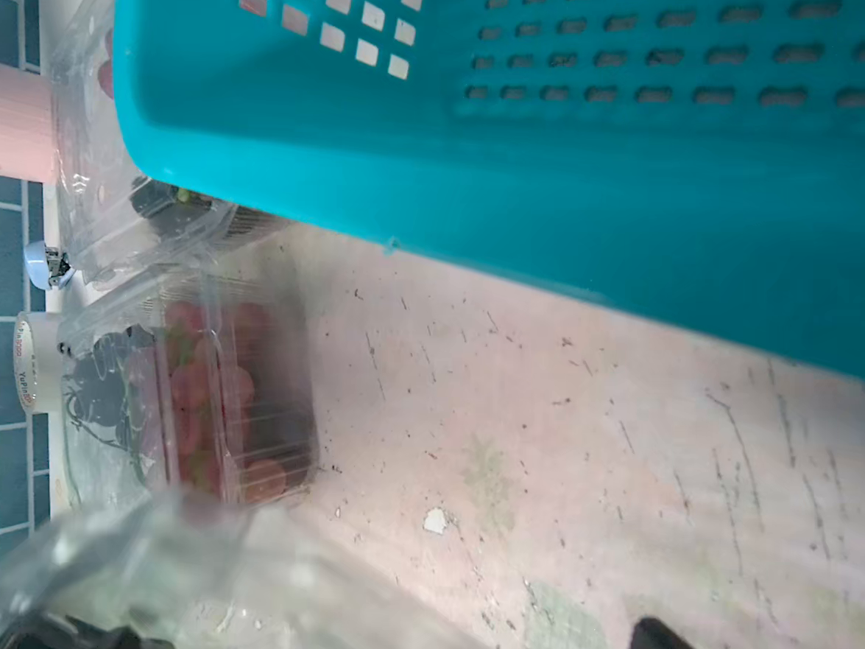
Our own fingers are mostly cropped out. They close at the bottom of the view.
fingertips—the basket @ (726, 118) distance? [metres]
0.150 meters
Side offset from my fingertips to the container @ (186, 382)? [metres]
left by 0.082 meters
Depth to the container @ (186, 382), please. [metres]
0.220 meters
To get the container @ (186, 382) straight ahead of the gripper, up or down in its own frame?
down
